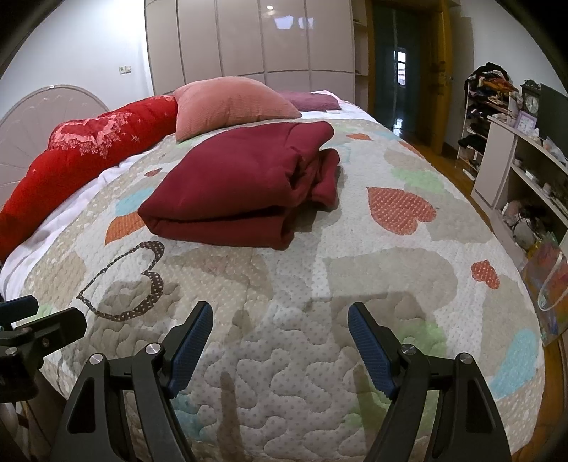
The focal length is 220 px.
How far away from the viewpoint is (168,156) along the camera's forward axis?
1.515 ft

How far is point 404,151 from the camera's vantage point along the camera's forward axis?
0.366 meters

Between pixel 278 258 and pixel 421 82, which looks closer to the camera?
pixel 278 258

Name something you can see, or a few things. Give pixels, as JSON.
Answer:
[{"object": "dark doorway", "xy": [400, 70]}]

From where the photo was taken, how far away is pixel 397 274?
16.3 centimetres

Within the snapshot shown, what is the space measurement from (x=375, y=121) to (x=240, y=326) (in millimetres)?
804

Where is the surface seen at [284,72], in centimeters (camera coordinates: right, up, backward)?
(4.0, 159.6, -155.3)

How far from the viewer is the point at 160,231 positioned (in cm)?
21.4

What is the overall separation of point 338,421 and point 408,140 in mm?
2757

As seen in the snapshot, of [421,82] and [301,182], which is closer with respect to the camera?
[301,182]

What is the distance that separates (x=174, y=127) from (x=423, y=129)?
275.8cm

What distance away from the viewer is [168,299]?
162 mm

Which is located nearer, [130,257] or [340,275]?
[340,275]

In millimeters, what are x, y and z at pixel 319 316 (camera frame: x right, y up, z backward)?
(28, -50, -146)

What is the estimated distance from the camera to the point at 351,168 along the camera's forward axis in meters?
0.304

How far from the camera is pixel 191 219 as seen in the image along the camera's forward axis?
19.6 cm

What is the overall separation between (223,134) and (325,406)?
1.084ft

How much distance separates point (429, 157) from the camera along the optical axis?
1674 mm
